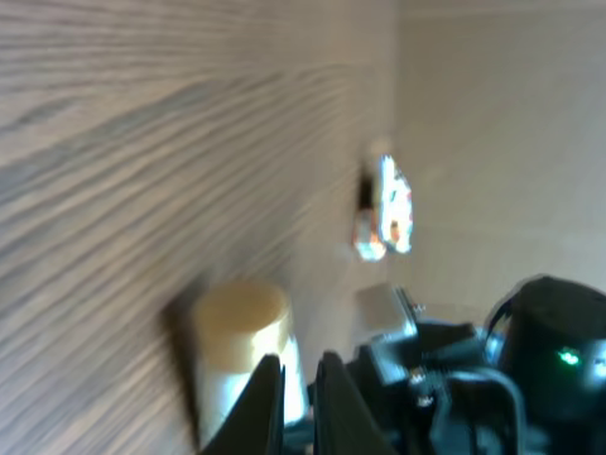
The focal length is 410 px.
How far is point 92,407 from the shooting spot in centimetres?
17.1

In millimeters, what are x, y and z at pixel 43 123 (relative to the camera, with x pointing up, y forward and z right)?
(36, 140, -91)

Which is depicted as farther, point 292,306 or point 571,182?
point 571,182

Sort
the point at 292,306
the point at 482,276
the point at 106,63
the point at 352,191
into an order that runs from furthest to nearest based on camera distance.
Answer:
the point at 482,276, the point at 352,191, the point at 292,306, the point at 106,63

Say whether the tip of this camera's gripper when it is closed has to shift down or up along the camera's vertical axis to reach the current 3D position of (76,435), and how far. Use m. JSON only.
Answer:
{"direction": "down", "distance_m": 0.052}

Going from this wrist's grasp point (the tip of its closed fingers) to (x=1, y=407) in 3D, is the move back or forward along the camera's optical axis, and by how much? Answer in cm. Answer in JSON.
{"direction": "forward", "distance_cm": 4.0}

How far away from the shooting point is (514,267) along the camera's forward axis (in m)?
0.804

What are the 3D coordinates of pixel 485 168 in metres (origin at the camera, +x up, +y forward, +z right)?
(0.107, 0.757, 0.333)

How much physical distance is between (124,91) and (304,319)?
289 mm

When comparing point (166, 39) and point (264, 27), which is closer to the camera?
point (166, 39)

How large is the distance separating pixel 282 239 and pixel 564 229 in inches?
25.05

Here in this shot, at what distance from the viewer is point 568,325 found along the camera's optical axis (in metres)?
0.214

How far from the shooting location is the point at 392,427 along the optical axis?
22.5 cm

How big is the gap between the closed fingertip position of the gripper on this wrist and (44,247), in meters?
0.106

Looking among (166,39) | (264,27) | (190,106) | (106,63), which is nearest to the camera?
(106,63)

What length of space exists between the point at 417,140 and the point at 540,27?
0.256 m

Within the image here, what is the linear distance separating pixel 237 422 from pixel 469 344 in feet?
0.586

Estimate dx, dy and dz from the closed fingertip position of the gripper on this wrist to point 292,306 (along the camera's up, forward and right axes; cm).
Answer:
(-3.8, 28.1, -0.7)

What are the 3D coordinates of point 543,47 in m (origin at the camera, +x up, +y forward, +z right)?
(0.289, 0.665, 0.386)

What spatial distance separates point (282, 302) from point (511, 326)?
13.0 cm

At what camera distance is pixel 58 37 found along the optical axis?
14.3cm

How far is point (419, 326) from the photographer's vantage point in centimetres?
21.7

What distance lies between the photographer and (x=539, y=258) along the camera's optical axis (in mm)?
781

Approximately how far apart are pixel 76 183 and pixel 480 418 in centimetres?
24.0

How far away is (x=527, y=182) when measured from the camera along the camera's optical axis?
2.433 feet

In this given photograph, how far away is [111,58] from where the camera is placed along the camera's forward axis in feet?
0.541

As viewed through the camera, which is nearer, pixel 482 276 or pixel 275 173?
pixel 275 173
